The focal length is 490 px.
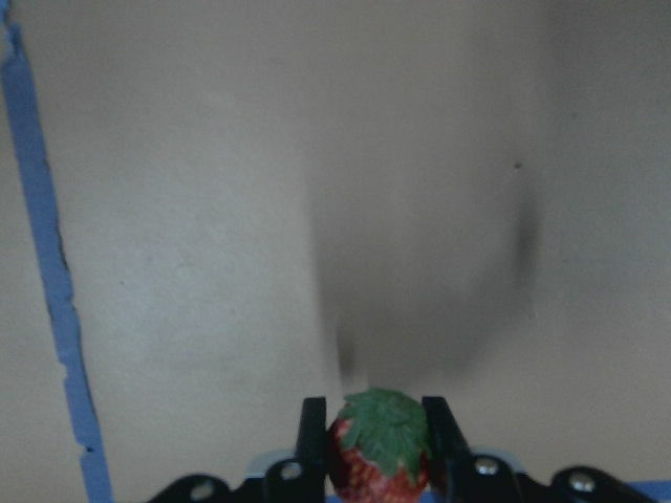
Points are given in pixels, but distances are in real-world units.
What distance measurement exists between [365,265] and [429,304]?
0.027 m

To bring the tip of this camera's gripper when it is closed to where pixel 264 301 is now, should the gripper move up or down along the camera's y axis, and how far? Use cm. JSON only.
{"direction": "up", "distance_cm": 4.1}

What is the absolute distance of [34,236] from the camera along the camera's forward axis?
0.519ft

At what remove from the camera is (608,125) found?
0.511ft

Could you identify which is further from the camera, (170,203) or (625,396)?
(625,396)

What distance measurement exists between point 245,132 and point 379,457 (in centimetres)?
10.3

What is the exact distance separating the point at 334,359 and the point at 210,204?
2.75 inches

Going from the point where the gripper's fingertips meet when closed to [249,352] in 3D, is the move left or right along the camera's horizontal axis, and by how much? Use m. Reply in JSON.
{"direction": "left", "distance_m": 0.043}

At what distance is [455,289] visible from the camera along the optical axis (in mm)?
170

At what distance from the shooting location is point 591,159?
6.25 inches

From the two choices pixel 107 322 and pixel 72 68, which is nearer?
pixel 72 68

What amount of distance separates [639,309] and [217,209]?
0.152m

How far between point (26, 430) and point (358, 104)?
0.166 meters

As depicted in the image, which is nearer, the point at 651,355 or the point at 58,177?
the point at 58,177

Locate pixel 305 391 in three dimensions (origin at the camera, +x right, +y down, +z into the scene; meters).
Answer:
(-0.011, 0.051, 0.178)

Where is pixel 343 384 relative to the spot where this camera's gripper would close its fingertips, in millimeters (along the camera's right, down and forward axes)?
(-10, -10, 18)

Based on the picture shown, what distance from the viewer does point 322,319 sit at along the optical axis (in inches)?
6.73

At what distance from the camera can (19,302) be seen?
16.4 centimetres

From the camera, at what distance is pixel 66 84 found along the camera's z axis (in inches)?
5.78

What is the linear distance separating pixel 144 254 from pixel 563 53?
0.485 ft

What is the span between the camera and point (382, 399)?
0.469 ft

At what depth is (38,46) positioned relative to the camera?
0.144m

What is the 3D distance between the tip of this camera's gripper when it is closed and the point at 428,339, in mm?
37

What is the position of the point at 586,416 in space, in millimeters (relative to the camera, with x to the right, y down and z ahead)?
(95, 62, 185)

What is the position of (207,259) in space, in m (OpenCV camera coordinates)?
(-0.044, 0.002, 0.163)
